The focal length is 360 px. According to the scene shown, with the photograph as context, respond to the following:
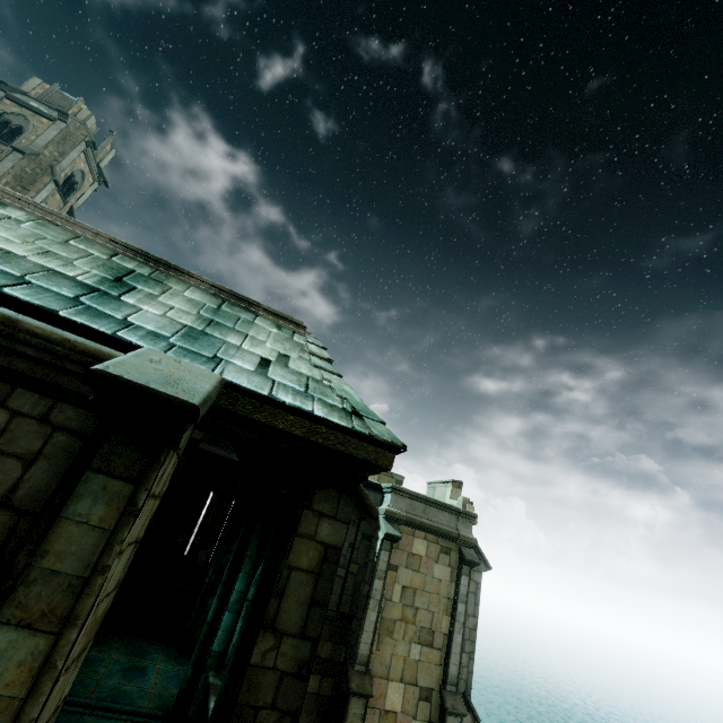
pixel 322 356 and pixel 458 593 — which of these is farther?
pixel 458 593

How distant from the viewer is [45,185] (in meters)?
26.3

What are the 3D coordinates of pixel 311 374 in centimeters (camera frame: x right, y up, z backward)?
(-58, -15, -420)

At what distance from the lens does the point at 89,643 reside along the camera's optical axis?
2.72 meters

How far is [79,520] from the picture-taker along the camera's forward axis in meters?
2.37

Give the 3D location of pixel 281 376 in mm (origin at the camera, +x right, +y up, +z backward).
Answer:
(-843, -161, -3824)

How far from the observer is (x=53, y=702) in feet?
7.52

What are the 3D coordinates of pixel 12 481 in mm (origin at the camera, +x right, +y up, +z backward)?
(-2340, -808, -2428)

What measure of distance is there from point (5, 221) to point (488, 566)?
1772 centimetres

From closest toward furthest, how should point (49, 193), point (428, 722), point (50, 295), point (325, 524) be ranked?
point (50, 295) < point (325, 524) < point (428, 722) < point (49, 193)

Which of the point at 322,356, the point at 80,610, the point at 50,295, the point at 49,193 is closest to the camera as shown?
the point at 80,610

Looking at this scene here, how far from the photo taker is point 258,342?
13.9ft

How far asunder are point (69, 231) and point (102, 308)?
173 centimetres

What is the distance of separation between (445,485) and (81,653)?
17.1 meters

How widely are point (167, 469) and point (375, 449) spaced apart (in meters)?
1.86

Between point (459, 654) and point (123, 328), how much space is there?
53.6ft

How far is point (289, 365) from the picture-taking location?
4.16 meters

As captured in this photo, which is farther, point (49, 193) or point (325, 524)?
point (49, 193)

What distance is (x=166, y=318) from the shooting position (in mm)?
3789

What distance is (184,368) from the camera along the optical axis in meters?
3.02

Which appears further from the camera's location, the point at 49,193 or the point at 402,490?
the point at 49,193

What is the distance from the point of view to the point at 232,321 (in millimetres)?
4367

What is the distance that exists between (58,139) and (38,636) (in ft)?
124
